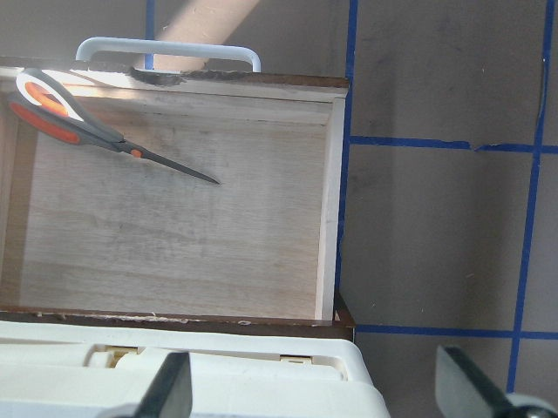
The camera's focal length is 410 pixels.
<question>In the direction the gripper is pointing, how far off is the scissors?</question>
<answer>20 cm.</answer>
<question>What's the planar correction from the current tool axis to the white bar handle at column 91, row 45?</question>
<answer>18 cm left; 18 cm up.</answer>
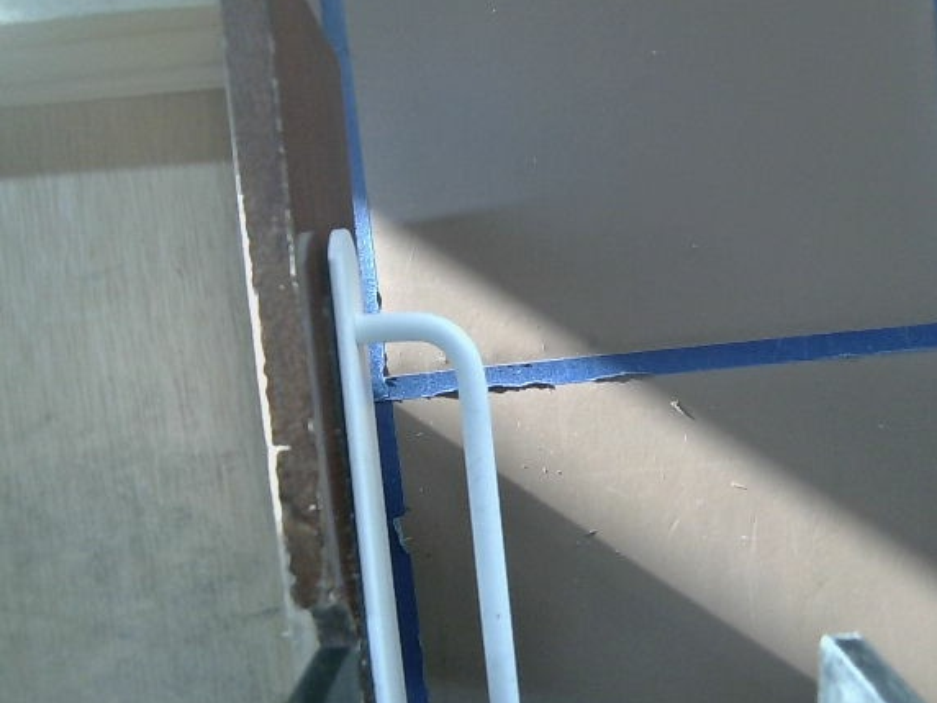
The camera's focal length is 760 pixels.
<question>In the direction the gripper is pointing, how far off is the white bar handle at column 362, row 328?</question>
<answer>2 cm.</answer>
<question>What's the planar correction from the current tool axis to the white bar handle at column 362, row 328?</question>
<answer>5 cm left; 7 cm up.</answer>
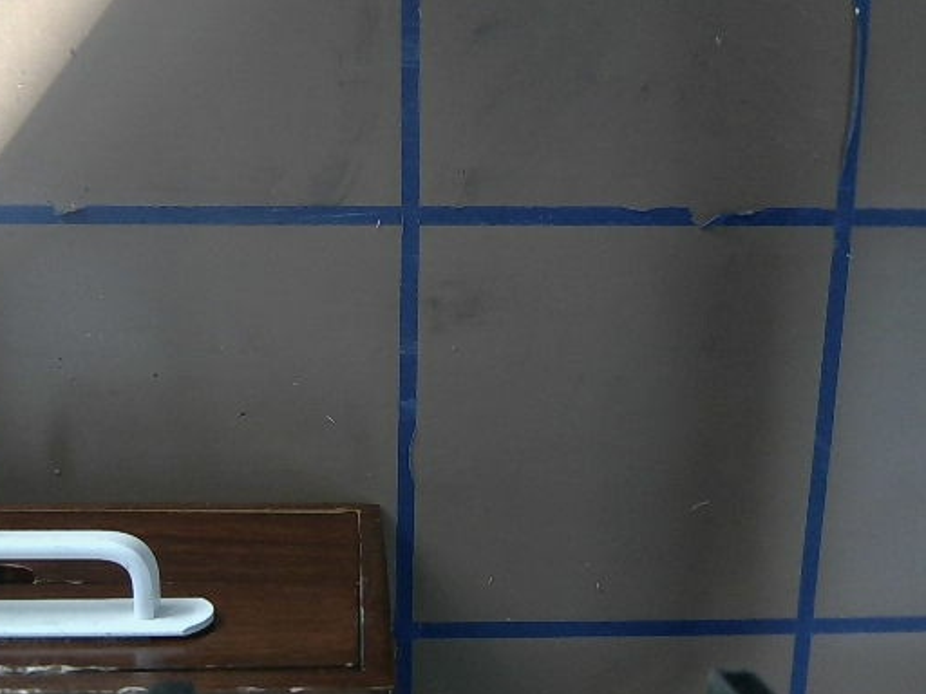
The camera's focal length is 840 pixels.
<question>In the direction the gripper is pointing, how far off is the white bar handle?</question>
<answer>16 cm.</answer>
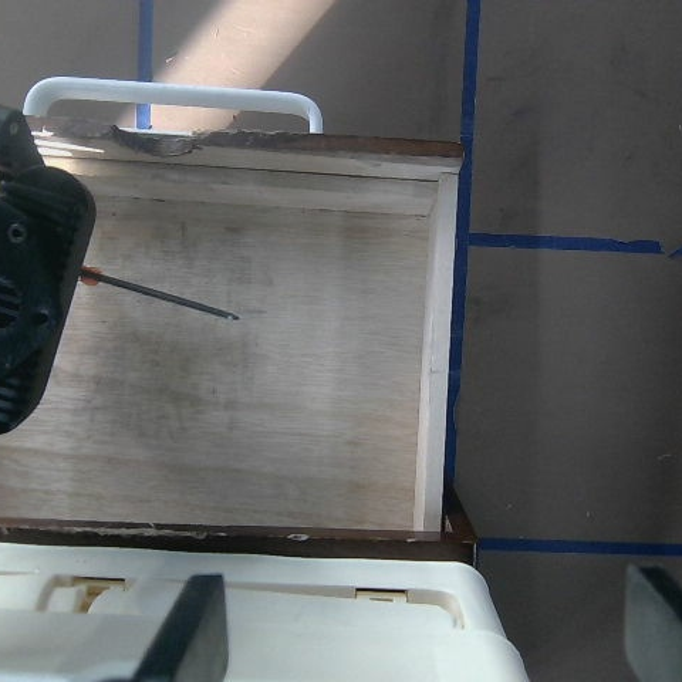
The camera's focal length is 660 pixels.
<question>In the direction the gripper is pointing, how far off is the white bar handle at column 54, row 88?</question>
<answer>22 cm.</answer>
